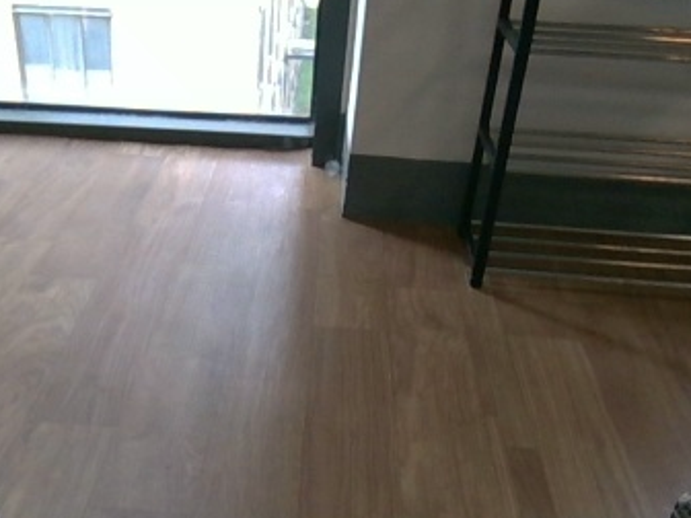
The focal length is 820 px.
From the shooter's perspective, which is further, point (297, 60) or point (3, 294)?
point (297, 60)

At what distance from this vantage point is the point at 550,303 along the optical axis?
1.22 meters

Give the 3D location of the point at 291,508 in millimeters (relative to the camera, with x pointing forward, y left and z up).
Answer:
(781, 53, -244)

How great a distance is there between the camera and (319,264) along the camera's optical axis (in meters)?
1.28

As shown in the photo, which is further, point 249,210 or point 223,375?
point 249,210

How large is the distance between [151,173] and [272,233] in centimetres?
36.4

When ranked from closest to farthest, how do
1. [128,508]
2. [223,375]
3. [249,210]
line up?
[128,508], [223,375], [249,210]

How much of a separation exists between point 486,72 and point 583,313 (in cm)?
44.3

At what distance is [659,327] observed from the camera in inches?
46.11

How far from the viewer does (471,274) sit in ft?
4.16

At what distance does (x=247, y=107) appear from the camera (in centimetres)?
193.8

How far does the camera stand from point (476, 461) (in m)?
0.87

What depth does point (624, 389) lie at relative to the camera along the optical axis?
1022 millimetres

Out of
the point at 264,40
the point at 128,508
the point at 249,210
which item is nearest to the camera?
the point at 128,508

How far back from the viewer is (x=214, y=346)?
104.2 centimetres

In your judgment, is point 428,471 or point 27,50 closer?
point 428,471

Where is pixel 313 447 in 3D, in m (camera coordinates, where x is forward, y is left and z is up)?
(0.870, 0.034, -0.202)

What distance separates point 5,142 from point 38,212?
0.43 m

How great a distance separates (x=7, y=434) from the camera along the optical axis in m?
0.84

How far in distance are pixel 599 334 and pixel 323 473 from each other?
1.619ft

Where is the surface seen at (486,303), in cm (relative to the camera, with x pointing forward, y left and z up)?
(120.5, -19.9, -6.6)

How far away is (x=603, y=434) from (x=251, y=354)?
422mm

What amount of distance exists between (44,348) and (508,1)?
85.5cm
